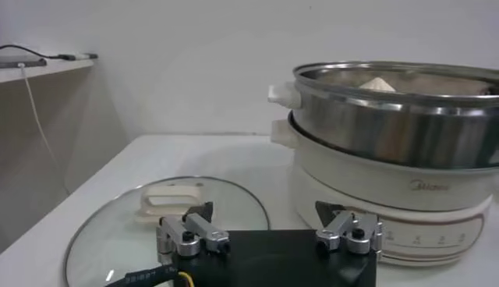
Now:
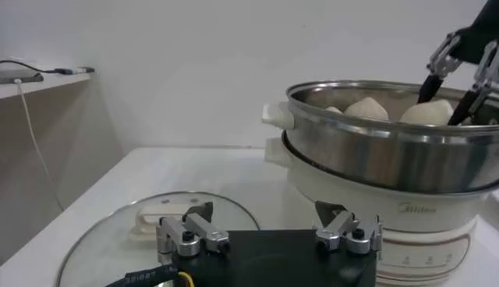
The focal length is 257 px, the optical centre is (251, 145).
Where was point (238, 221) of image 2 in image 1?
[244, 206]
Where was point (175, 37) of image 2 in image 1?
[178, 21]
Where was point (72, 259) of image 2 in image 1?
[78, 240]
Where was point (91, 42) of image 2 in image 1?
[94, 27]
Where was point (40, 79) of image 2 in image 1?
[44, 63]
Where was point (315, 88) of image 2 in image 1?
[322, 69]
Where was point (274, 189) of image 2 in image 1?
[279, 174]
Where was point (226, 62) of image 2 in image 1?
[230, 47]
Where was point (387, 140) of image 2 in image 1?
[399, 114]
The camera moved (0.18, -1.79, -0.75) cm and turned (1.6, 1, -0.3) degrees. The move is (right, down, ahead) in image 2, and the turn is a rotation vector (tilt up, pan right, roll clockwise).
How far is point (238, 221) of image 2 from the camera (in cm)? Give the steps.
In image 1: (244, 206)
Lens distortion: small
With the camera's turn undone = (244, 206) rotated by (-1.6, -1, 0.3) degrees = (239, 214)
Shift in y = 214 − 221 = -7 px, too small to triangulate
Depth by eye ≈ 44.3 cm
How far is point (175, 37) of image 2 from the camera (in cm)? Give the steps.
In image 1: (178, 21)
Lens distortion: small
With the camera's turn undone = (178, 21) rotated by (-1.6, -1, 0.3) degrees = (175, 29)
Shift in y = 29 − 37 = -8 px, too small to triangulate
Depth by eye ≈ 64.2 cm
